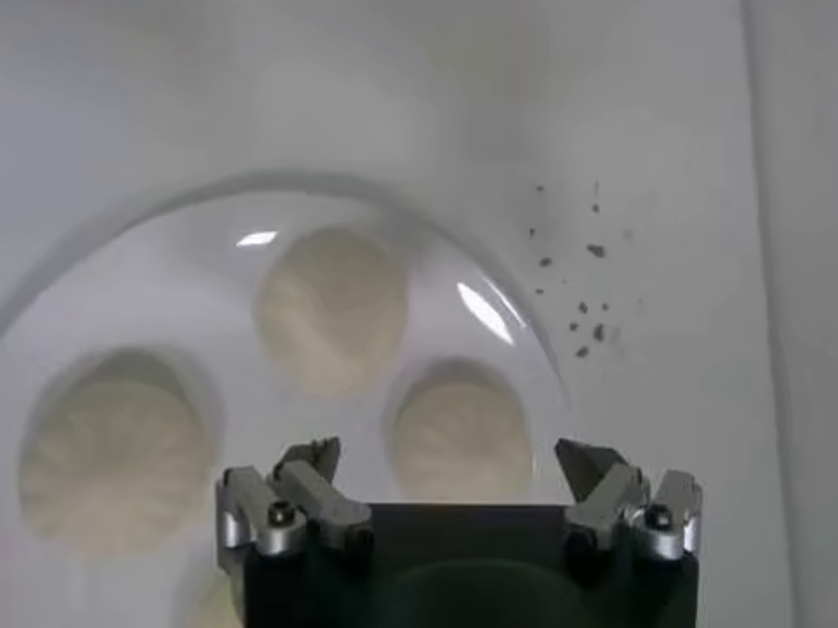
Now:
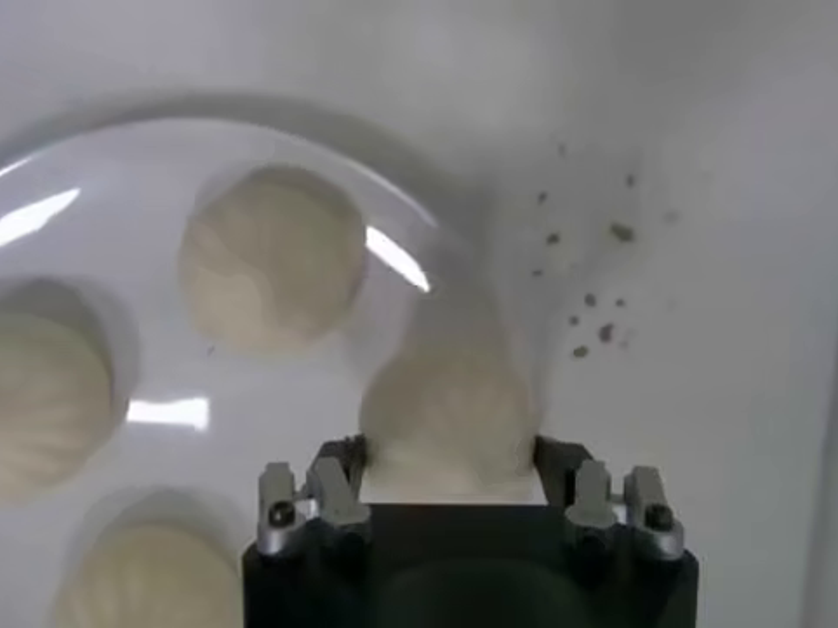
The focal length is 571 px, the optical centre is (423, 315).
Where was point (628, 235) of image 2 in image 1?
[601, 252]
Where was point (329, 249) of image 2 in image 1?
[380, 289]
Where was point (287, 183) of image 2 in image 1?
[335, 238]
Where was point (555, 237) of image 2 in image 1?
[547, 260]
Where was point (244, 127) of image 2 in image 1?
[296, 195]
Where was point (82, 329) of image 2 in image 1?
[165, 390]
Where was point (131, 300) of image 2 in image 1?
[205, 357]
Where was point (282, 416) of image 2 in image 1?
[349, 444]
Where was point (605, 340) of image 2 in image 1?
[599, 339]
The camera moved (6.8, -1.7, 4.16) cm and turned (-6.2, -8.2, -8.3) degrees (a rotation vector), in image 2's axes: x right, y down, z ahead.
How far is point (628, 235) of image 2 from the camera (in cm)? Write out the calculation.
Match in image 1: (601, 252)
Lens distortion: small
Corrected for the turn = (601, 252) rotated by (6.2, 8.2, 8.3) degrees = (712, 218)
Disparity in x = 712 - 628 = 84 px
Pixels from centre = 712 - 423 = 289 px
Depth = (focal length · move right - pixels from centre · move ahead) / disparity = (571 · 6.8 - 289 · 4.16) / 84 = (3882.8 - 1202.24) / 84 = 2680.56 / 84 = 31.9 cm
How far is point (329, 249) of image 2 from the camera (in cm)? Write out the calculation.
Match in image 1: (380, 289)
Lens distortion: small
Corrected for the turn = (380, 289) rotated by (6.2, 8.2, 8.3) degrees = (470, 227)
Disparity in x = 470 - 329 = 141 px
Pixels from centre = 470 - 423 = 47 px
Depth = (focal length · move right - pixels from centre · move ahead) / disparity = (571 · 6.8 - 47 · 4.16) / 141 = (3882.8 - 195.52) / 141 = 3687.28 / 141 = 26.2 cm
